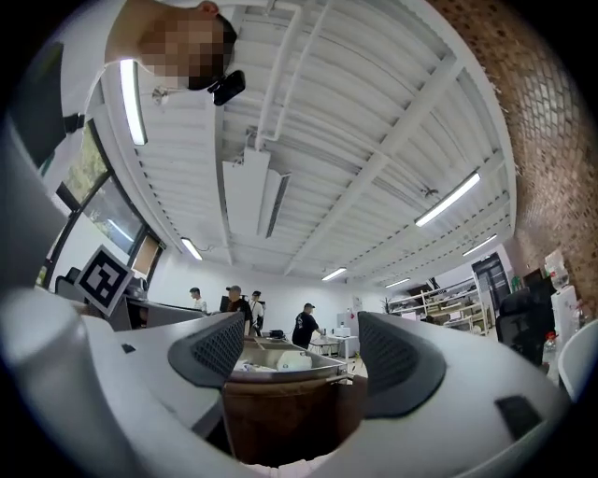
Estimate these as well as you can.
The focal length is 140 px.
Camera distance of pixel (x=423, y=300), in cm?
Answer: The camera is separated from pixel (x=423, y=300) by 368.0 cm.
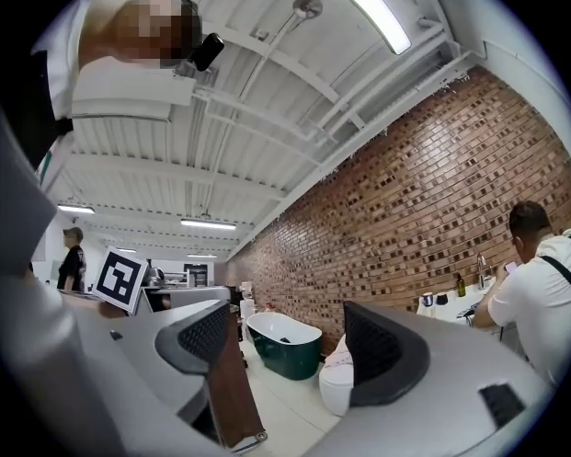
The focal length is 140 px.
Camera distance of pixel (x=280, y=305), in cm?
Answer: The camera is separated from pixel (x=280, y=305) by 230.9 cm.
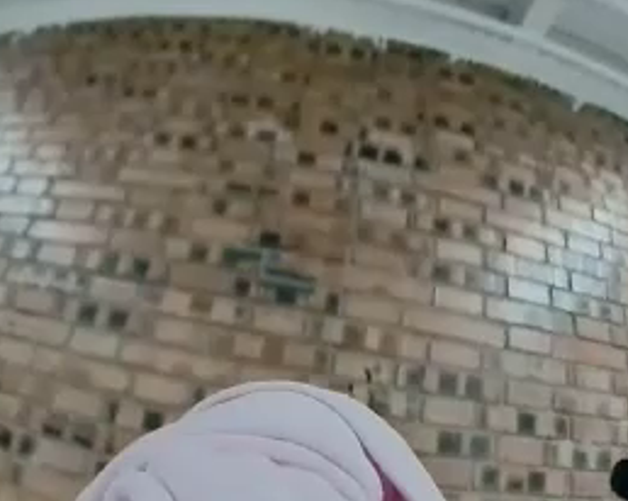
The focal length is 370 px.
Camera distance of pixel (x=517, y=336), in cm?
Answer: The camera is separated from pixel (x=517, y=336) by 73.1 cm.
